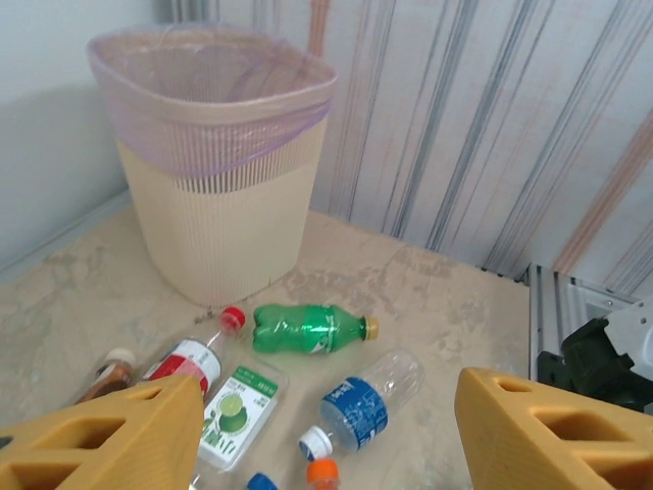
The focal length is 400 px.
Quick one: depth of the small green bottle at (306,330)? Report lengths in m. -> Estimated at 0.486 m.
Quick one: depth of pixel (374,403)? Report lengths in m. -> Estimated at 0.412 m.
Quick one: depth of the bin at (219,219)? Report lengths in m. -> Estimated at 0.456 m.
